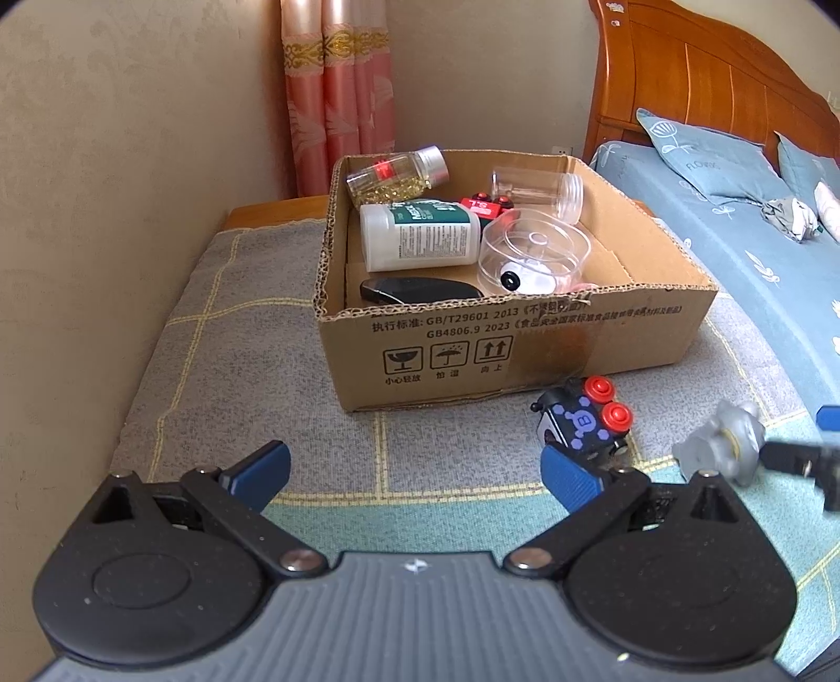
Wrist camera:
the white bottle real-world length (cm) = 8
the white bottle depth from viewpoint (cm) = 26
range to the cardboard box (cm) = 20
